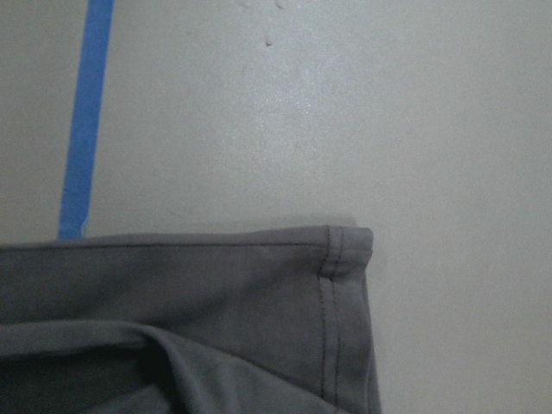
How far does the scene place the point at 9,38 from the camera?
0.157 metres

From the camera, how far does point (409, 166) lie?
19.9 cm

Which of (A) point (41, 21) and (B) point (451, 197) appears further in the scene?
(B) point (451, 197)

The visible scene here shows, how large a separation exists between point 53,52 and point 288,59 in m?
0.101

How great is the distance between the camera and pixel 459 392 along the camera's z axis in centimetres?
18.6

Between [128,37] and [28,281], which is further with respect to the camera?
[128,37]

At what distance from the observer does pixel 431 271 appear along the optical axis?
0.632ft

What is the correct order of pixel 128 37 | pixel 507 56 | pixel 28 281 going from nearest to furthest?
pixel 28 281 → pixel 128 37 → pixel 507 56

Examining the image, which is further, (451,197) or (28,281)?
(451,197)

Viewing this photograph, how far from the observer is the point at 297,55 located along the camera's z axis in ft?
0.629

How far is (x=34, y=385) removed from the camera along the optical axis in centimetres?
13.9

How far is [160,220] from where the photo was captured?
16.2cm

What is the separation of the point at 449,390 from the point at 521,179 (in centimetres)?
11.9

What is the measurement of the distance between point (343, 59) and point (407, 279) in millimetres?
112

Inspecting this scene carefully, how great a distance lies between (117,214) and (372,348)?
0.400 ft

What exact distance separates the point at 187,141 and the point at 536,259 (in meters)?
0.190

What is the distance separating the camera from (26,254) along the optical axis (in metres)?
0.145

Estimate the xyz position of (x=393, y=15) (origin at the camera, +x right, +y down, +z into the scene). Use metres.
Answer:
(0.062, -0.101, 0.212)

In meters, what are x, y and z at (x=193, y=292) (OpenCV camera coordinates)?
(-0.034, 0.035, 0.160)

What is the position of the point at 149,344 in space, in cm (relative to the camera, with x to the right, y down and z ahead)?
(-4.7, 5.1, 14.8)

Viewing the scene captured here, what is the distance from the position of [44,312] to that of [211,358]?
2.51 inches

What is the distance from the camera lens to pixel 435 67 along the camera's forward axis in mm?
214

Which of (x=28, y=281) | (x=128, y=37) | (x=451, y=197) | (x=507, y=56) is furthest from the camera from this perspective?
(x=507, y=56)
